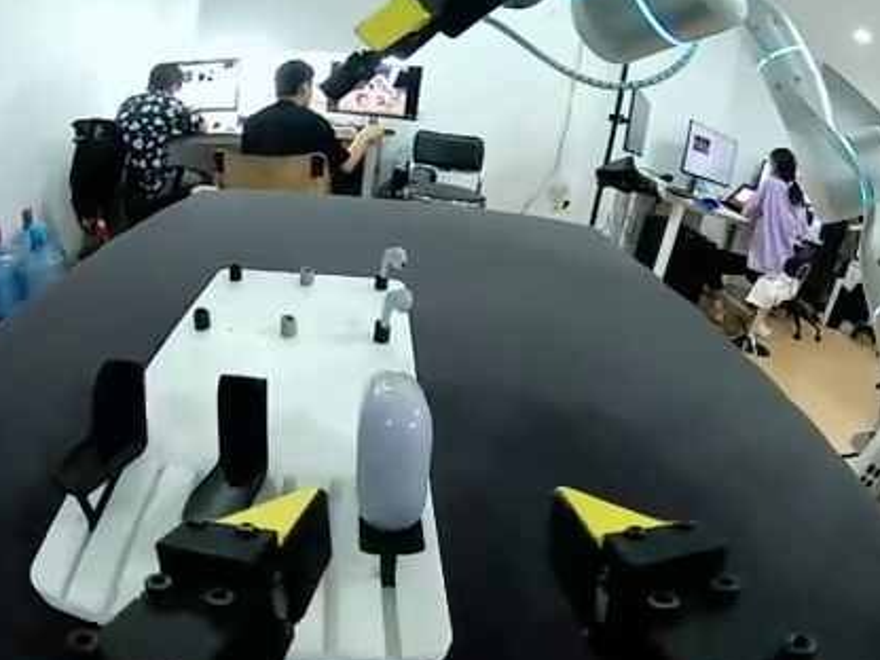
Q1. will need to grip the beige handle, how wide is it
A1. not found

